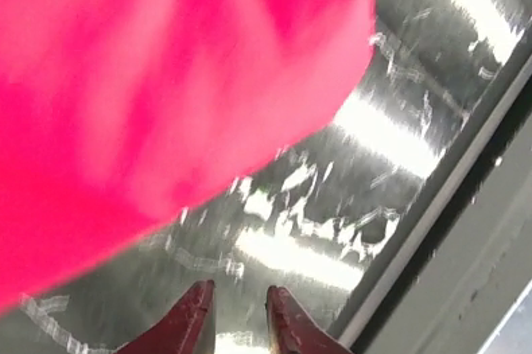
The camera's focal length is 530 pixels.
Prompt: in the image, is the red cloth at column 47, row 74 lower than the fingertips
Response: no

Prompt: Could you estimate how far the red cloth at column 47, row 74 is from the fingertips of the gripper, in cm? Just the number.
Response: 7.9

